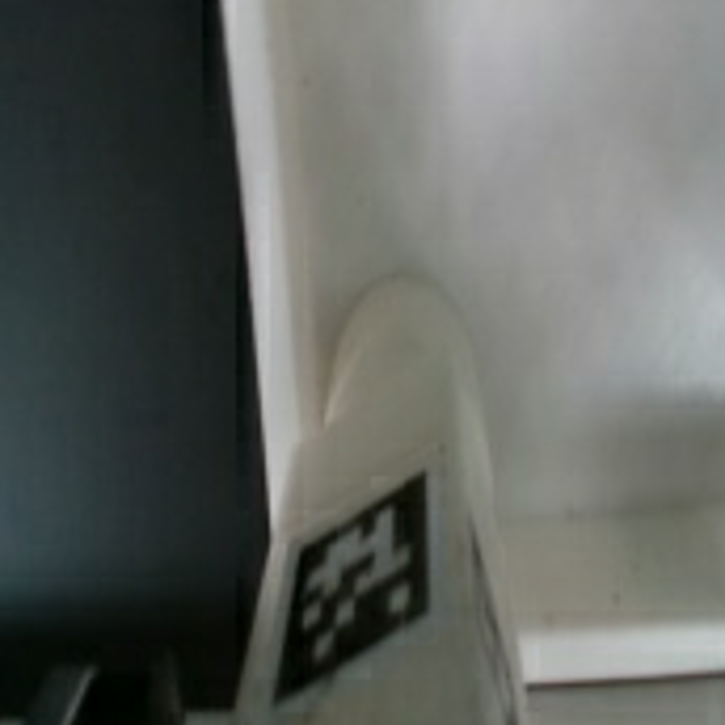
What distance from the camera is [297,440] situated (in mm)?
123

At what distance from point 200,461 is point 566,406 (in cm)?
8.5

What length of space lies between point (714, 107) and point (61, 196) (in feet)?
0.447

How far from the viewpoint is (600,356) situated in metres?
0.144

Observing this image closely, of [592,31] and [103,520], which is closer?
[592,31]

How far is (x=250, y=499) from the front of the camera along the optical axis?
0.523 feet

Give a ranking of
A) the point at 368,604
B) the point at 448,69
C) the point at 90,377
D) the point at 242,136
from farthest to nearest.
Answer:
the point at 90,377
the point at 448,69
the point at 242,136
the point at 368,604

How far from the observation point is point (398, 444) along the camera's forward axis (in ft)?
0.331

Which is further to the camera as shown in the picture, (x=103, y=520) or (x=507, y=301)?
(x=103, y=520)

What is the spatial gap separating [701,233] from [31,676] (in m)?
0.169

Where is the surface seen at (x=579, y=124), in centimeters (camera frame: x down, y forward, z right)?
(-2.7, 13.4, 4.4)

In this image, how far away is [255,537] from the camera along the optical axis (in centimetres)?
16.2

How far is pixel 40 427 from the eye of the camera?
0.158m

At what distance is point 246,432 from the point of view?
0.156 m

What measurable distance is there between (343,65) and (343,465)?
0.052m

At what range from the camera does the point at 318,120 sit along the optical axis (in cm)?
13.7

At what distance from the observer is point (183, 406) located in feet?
0.509

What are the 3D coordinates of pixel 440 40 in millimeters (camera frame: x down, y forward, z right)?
(-36, 132, 16)

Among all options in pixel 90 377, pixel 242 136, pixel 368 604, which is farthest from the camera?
pixel 90 377

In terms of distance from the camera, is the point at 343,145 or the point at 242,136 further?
the point at 343,145

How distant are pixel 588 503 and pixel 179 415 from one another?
9.5cm

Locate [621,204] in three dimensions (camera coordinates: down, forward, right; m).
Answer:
(-0.019, 0.137, 0.055)
